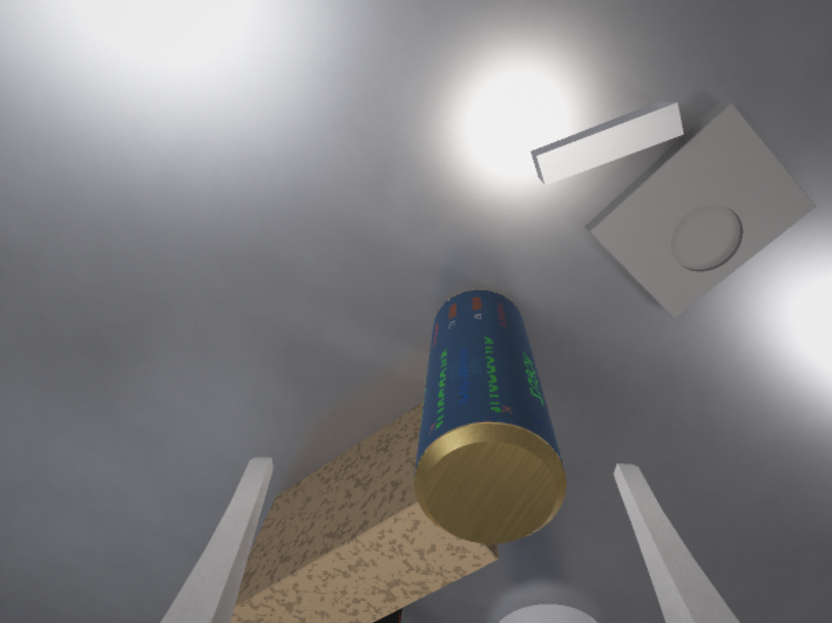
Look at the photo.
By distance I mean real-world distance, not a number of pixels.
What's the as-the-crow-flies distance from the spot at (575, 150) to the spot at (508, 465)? approx. 5.7 inches
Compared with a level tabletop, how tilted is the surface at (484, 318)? approx. 90°
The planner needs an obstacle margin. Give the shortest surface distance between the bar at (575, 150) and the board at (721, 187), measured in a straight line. approx. 0.3 inches
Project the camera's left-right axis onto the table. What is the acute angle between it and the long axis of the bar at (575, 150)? approx. 22°
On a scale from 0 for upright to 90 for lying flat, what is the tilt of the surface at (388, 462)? approx. 0°
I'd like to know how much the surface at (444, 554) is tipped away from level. approx. 0°
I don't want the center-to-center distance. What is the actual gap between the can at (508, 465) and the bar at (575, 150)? approx. 2.6 inches
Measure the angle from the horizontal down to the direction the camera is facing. approx. 66°
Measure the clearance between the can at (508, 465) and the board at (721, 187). approx. 2.2 inches
